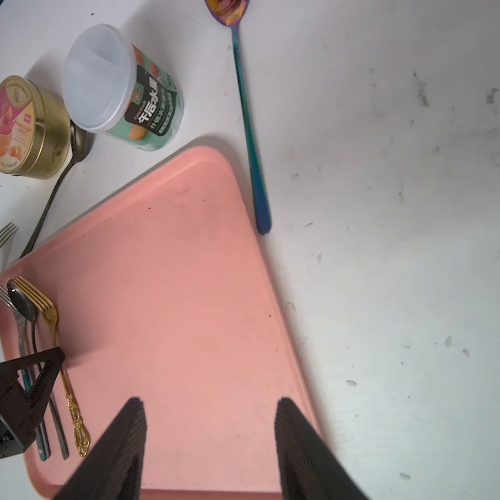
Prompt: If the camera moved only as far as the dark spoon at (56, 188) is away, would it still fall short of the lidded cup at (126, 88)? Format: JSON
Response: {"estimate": "no"}

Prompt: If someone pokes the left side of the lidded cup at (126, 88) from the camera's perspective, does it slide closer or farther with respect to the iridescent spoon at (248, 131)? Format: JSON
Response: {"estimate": "closer"}

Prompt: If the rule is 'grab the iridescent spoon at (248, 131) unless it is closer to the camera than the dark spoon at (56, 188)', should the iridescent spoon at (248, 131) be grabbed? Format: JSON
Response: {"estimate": "no"}

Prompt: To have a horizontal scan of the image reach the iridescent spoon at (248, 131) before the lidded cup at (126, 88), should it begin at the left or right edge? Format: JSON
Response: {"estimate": "right"}

